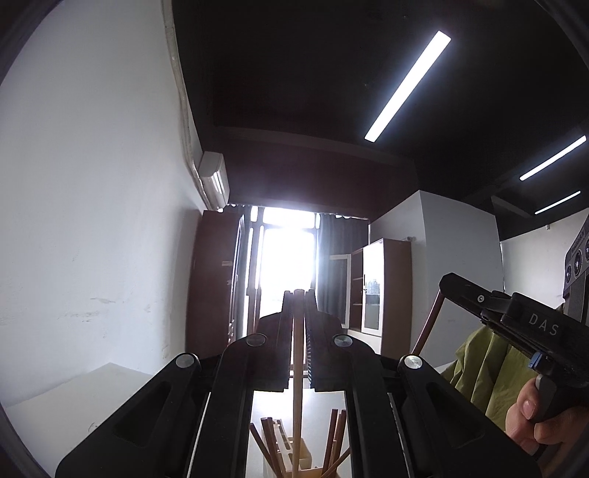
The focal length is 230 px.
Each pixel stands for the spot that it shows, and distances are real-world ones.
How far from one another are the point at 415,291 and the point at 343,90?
7.334 feet

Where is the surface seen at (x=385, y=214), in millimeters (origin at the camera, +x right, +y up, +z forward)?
(1268, 428, 3104)

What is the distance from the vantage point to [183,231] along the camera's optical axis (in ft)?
5.84

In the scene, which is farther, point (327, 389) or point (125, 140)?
point (125, 140)

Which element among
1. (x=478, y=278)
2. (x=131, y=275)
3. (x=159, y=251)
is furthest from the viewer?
(x=478, y=278)

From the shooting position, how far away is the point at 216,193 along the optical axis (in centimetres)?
230.6

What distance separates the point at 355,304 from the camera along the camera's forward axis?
9.388 feet

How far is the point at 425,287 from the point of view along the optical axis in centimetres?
210.6

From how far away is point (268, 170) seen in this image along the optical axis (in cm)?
289.8

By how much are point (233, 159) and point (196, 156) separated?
0.94 m

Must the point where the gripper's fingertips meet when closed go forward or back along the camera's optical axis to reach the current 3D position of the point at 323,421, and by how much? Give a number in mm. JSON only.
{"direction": "forward", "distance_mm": 392}

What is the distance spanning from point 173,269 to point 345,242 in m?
2.53

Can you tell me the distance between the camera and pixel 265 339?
80 millimetres

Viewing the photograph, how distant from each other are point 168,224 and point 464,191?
3.38 m

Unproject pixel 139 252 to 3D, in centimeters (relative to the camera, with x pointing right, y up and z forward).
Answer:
(-88.9, -4.9, 103.9)

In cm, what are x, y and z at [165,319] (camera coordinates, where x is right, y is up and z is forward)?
(-100.6, -57.3, 143.1)

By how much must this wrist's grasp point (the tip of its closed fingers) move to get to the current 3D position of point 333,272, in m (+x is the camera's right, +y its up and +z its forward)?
(0.510, -0.386, 3.155)

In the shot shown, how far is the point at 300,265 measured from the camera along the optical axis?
3.45 metres

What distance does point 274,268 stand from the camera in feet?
11.17

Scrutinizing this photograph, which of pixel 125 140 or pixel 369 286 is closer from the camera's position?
pixel 125 140

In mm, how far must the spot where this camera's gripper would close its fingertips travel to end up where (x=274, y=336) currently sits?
48

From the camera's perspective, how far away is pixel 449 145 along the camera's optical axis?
2.24 m

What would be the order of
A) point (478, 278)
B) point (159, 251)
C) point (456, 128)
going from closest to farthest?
1. point (159, 251)
2. point (456, 128)
3. point (478, 278)

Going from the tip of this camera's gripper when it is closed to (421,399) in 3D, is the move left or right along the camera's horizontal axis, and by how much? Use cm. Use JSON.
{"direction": "right", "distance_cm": 3.7}

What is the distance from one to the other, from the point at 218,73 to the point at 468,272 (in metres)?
3.43

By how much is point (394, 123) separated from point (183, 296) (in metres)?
2.82

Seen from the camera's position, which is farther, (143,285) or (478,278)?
(478,278)
